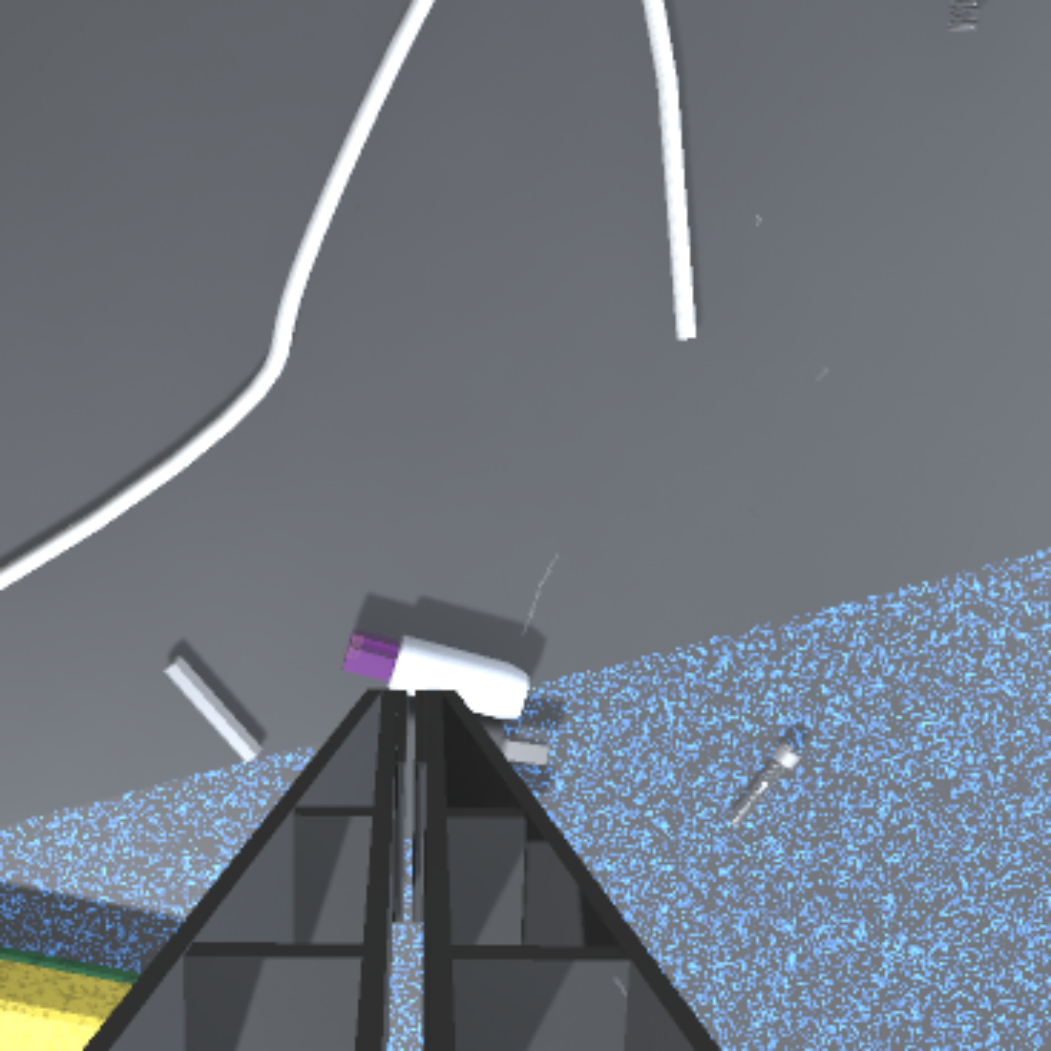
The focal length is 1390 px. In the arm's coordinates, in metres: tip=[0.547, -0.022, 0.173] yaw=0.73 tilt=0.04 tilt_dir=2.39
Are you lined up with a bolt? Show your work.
Bolt: at (763, 783)
Where the gripper would land: (420, 378)
Error right in the picture: about 0.112 m
Error up in the picture: about -0.127 m
Picture right, in the arm's axes = (cos(yaw), sin(yaw)) = (cos(0.73), sin(0.73)) = (0.745, 0.667)
Picture up, in the arm's axes = (-sin(yaw), cos(yaw)) = (-0.667, 0.745)
Move = error right * picture right + error up * picture up = 0.112 * (0.745, 0.667) + (-0.127) * (-0.667, 0.745) = (0.168, -0.020) m
Target = tip + move = (0.547, -0.022) + (0.168, -0.020) = (0.715, -0.042) m
Distance to move = sqrt(0.168^2 + (-0.020)^2) = 0.169 m
Lined up (within 0.02 m)? 0.169 >= 0.02, so no
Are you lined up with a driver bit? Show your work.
Driver bit: at (213, 708)
Where the gripper would land: (420, 378)
Error right in the picture: about -0.062 m
Error up in the picture: about -0.104 m
Picture right, in the arm's axes = (cos(yaw), sin(yaw)) = (cos(0.73), sin(0.73)) = (0.745, 0.667)
Picture up, in the arm's axes = (-sin(yaw), cos(yaw)) = (-0.667, 0.745)
Move = error right * picture right + error up * picture up = -0.062 * (0.745, 0.667) + (-0.104) * (-0.667, 0.745) = (0.023, -0.119) m
Target = tip + move = (0.547, -0.022) + (0.023, -0.119) = (0.570, -0.141) m
Distance to move = sqrt(0.023^2 + (-0.119)^2) = 0.121 m
Lined up (within 0.02 m)? 0.121 >= 0.02, so no
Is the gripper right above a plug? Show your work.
Plug: at (439, 668)
Where the gripper would land: (420, 378)
Error right in the picture: about 0.008 m
Error up in the picture: about -0.086 m
Picture right, in the arm's axes = (cos(yaw), sin(yaw)) = (cos(0.73), sin(0.73)) = (0.745, 0.667)
Picture up, in the arm's axes = (-sin(yaw), cos(yaw)) = (-0.667, 0.745)
Move = error right * picture right + error up * picture up = 0.008 * (0.745, 0.667) + (-0.086) * (-0.667, 0.745) = (0.063, -0.059) m
Target = tip + move = (0.547, -0.022) + (0.063, -0.059) = (0.610, -0.081) m
Distance to move = sqrt(0.063^2 + (-0.059)^2) = 0.086 m
Lined up (within 0.02 m)? 0.086 >= 0.02, so no
